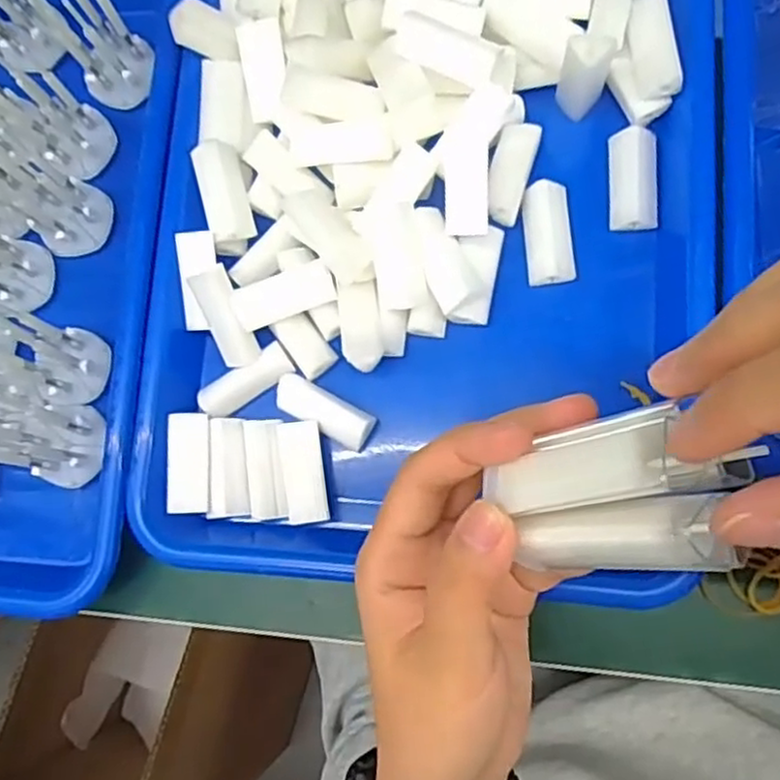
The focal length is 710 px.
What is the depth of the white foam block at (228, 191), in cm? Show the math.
Edge pixels: (211, 140), (236, 241)
Real span ≈ 4.9 cm
Apparent span = √((236 - 211)² + (241 - 140)²) = 104 px
Distance from the camera = focal length · real span / apparent span = 710 · 4.9 / 104 = 33.5 cm
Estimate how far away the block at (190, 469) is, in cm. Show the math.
Edge pixels: (187, 413), (187, 513)
Real span ≈ 4.6 cm
Apparent span = 513 - 413 = 100 px
Distance from the camera = focal length · real span / apparent span = 710 · 4.6 / 100 = 32.7 cm
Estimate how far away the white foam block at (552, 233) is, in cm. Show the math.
Edge pixels: (540, 179), (553, 284)
Real span ≈ 4.8 cm
Apparent span = √((553 - 540)² + (284 - 179)²) = 106 px
Distance from the camera = focal length · real span / apparent span = 710 · 4.8 / 106 = 32.2 cm
